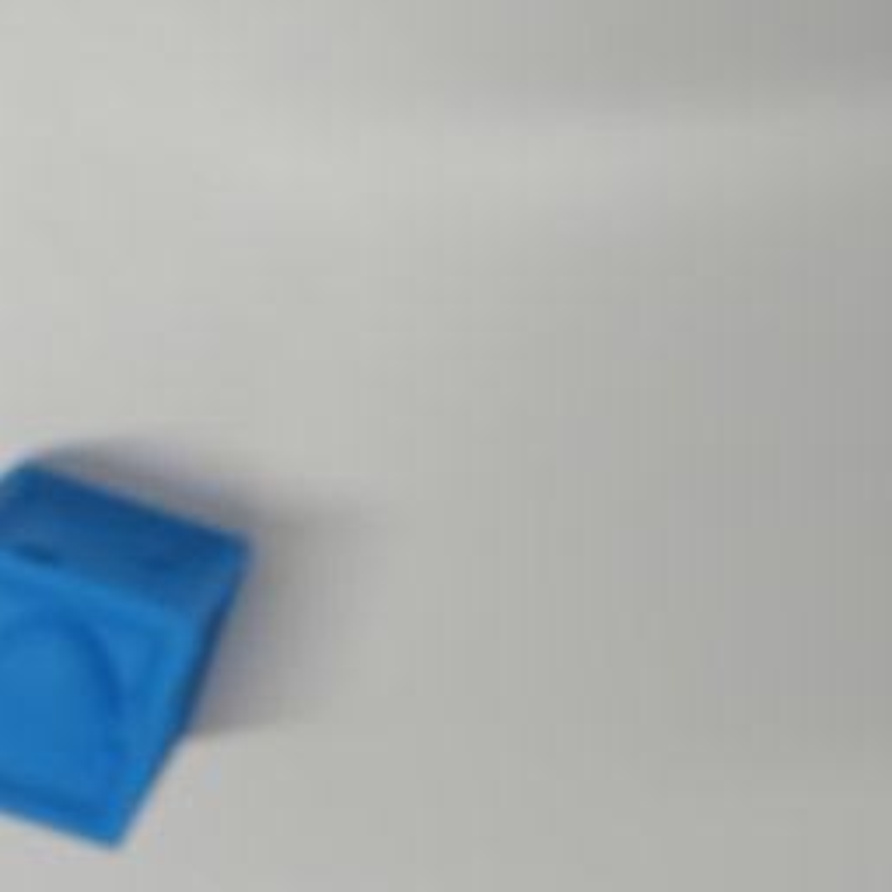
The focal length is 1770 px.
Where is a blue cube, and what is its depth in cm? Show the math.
Position in the image: (64, 610)
Endpoints: (1, 808), (106, 492)
Size in the image = √((106 - 1)² + (808 - 492)²) = 333 px
Actual size ≈ 6.9 cm
Distance = focal length × actual size / size in the image = 1770 × 6.9 / 333 = 36.7 cm
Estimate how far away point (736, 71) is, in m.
0.375
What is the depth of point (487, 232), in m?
0.382
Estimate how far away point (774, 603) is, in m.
0.408
